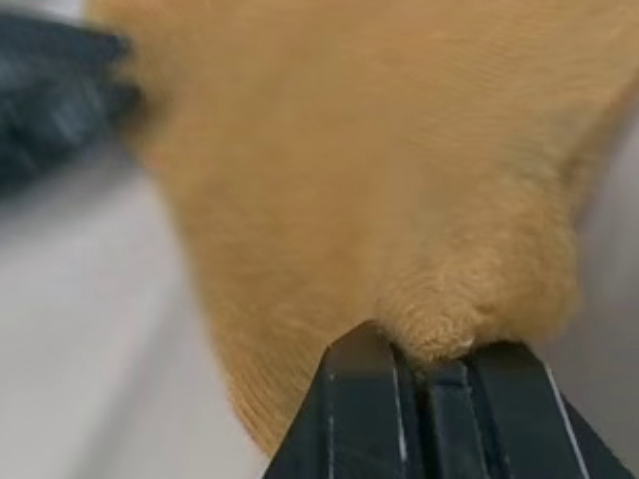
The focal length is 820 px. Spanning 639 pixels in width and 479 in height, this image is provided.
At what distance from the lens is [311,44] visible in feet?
0.509

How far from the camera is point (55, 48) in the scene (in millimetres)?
169

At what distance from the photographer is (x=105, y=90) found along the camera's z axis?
171 millimetres

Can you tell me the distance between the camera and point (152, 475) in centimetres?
12.9

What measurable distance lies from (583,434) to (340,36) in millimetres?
103

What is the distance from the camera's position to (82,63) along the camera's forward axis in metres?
0.168

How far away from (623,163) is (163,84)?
0.092 meters

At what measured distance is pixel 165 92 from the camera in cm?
16.7

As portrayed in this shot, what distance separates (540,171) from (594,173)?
1.1 centimetres

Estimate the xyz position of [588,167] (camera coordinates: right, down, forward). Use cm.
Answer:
(3.8, -1.0, 11.5)

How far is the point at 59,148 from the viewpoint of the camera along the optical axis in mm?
172

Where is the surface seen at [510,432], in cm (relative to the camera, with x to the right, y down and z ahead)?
(1.6, 1.6, 6.6)

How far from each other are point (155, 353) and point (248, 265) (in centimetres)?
2.9

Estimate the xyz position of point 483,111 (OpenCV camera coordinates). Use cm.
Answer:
(2.5, -1.9, 12.5)

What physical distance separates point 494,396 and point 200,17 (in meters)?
0.125

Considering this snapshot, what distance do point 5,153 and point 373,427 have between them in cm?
12.7

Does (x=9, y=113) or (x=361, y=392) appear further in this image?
(x=9, y=113)

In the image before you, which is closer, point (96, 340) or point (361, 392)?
point (361, 392)

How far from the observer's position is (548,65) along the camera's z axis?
0.412ft

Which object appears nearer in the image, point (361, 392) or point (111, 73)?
point (361, 392)

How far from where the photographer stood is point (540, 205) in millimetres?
103
